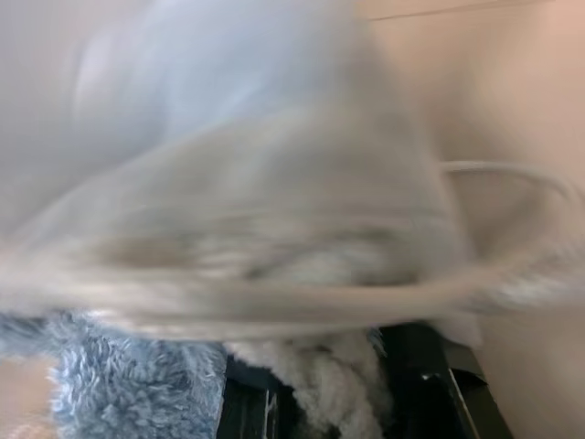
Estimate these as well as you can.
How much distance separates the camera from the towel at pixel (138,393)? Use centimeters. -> roughly 8.4 cm
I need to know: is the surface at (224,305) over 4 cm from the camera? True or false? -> true
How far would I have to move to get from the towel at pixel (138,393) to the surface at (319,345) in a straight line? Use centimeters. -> roughly 5.0 cm
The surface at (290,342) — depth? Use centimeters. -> roughly 6.5 cm
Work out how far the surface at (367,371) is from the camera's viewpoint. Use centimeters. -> roughly 6.2 cm
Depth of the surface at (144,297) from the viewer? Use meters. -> roughly 0.079 m
